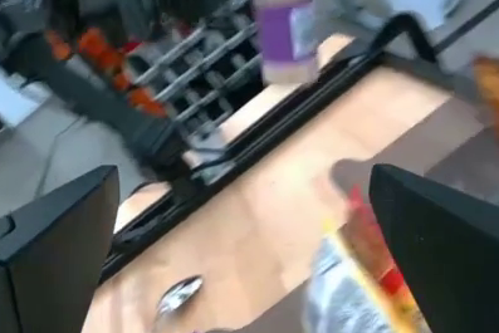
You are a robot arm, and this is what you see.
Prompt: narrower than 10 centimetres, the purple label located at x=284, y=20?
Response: yep

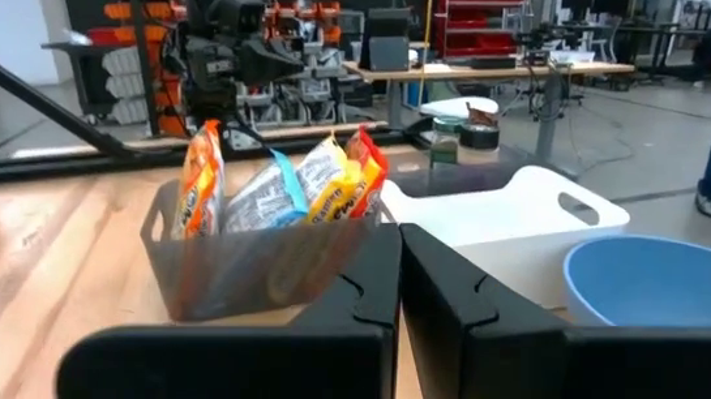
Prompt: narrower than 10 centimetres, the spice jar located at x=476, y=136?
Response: yep

